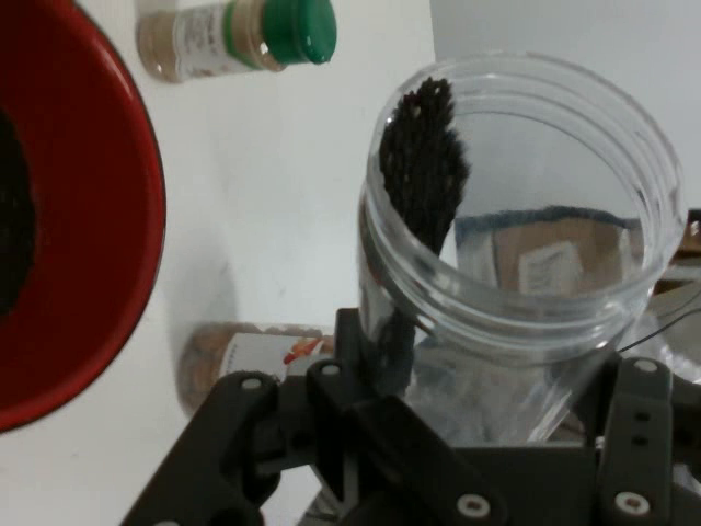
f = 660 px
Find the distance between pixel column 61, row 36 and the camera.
24.9cm.

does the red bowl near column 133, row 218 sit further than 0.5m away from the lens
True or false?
False.

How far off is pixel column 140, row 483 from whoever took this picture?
35.9cm.

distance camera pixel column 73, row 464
32.0cm.

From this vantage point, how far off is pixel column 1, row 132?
27.1cm.

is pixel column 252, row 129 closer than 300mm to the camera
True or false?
False.

